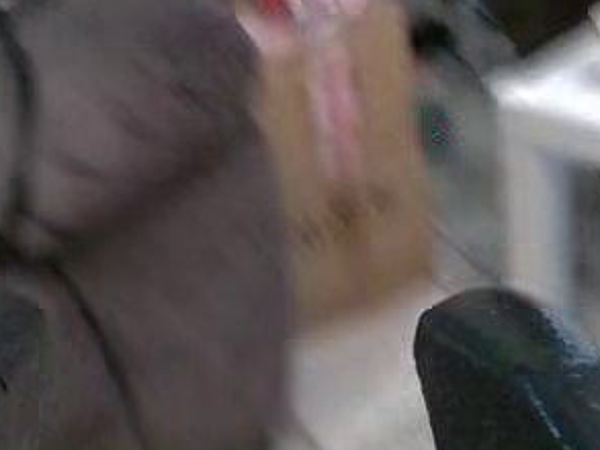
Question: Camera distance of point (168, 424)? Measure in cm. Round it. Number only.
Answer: 87

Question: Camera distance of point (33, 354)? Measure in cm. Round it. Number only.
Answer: 9

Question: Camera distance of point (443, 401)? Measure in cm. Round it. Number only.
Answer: 10

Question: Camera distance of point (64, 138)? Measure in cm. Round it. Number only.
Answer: 68

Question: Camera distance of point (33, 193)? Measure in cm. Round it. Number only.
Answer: 68

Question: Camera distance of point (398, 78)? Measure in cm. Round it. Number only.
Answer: 106

